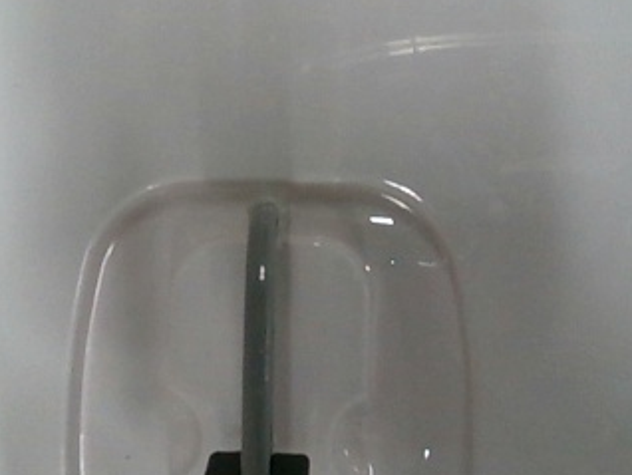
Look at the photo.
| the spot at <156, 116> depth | 19.4 centimeters |
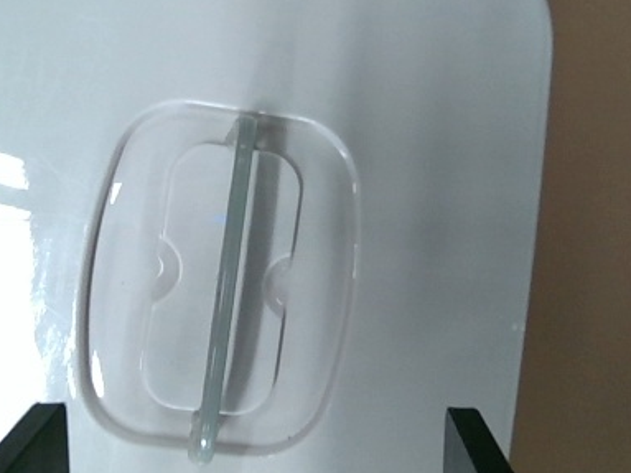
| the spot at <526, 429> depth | 40.1 centimeters |
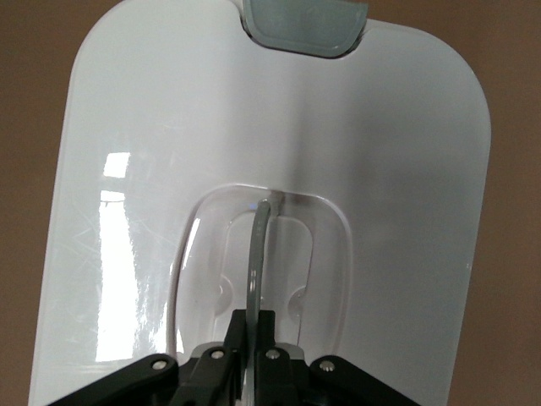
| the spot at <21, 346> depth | 32.1 centimeters |
